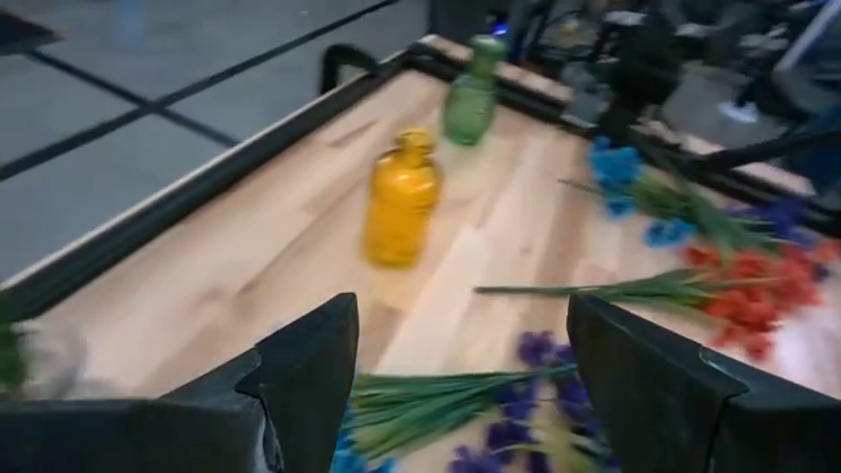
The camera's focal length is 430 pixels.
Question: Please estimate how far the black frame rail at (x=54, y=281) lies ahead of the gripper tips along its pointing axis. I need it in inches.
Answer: 7.4 in

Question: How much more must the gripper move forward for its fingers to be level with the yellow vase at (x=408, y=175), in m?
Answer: 0.252 m

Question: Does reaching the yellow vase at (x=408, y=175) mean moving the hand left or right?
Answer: left

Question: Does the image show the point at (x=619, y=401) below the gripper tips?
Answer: yes

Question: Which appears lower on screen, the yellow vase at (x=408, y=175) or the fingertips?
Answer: the fingertips

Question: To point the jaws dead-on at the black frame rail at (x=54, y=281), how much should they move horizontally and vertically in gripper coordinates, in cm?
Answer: 28.7 cm left, 8.1 cm down

